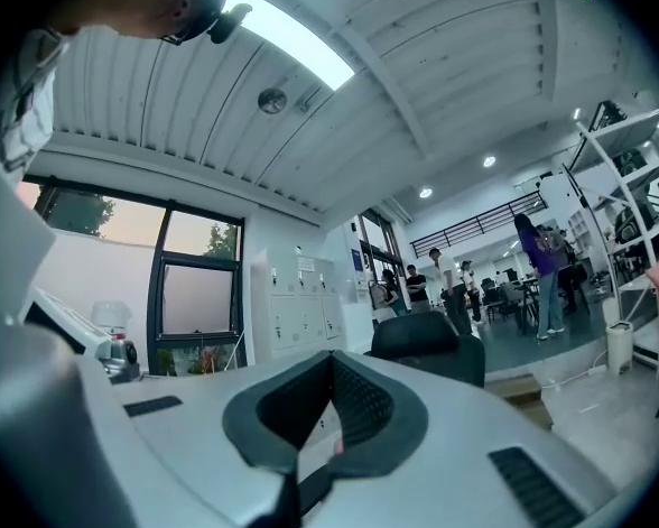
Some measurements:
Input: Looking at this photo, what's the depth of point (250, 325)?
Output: approx. 1.61 m
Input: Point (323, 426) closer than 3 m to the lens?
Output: yes
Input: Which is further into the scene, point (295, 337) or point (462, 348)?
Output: point (295, 337)
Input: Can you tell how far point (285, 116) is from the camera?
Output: approx. 1.28 m
